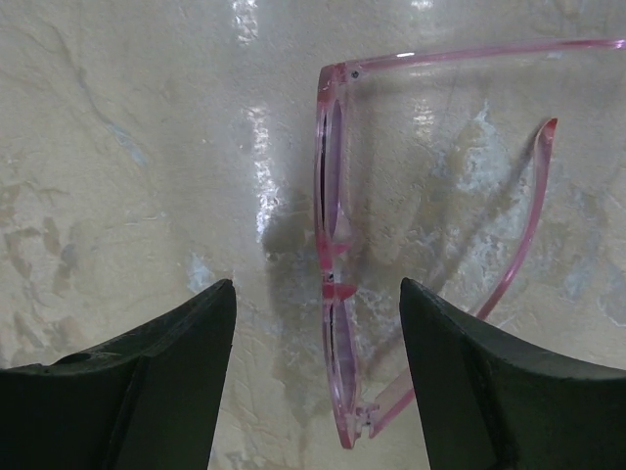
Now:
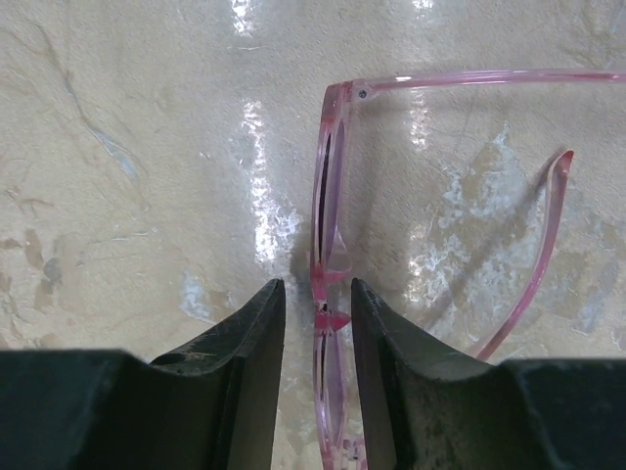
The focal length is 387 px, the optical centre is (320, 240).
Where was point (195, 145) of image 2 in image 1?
[198, 132]
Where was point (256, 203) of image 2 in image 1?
[256, 185]
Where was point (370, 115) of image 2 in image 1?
[359, 98]
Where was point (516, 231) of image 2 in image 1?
[501, 204]
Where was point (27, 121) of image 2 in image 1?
[44, 116]
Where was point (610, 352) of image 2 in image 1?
[597, 319]
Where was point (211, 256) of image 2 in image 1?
[216, 237]
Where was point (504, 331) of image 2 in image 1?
[493, 301]
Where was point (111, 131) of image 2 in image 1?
[120, 122]
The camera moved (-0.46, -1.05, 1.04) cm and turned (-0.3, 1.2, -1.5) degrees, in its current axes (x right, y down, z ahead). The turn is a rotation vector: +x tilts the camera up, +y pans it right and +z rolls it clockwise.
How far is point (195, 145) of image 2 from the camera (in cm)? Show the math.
Match in image 1: (198, 132)
Lens distortion: small
Without the rotation = (198, 132) rotated by (0.3, -1.2, 1.5) degrees = (192, 126)
Parallax in y = 126 - 145 = -19 px
Pixels from centre = 126 - 240 = -114 px
Depth = (focal length * move down - pixels from centre * move ahead) / parallax = (387 * (-1.05) - (-114) * 1.04) / (-19) = (-406.35 - (-118.56)) / (-19) = -287.79 / (-19) = 15.1 cm
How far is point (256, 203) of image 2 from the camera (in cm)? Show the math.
Match in image 1: (256, 185)
Lens distortion: small
Without the rotation = (256, 185) rotated by (0.3, -1.2, 1.5) degrees = (249, 181)
Parallax in y = 181 - 203 = -22 px
Pixels from centre = 181 - 240 = -59 px
Depth = (focal length * move down - pixels from centre * move ahead) / parallax = (387 * (-1.05) - (-59) * 1.04) / (-22) = (-406.35 - (-61.36)) / (-22) = -344.99 / (-22) = 15.7 cm
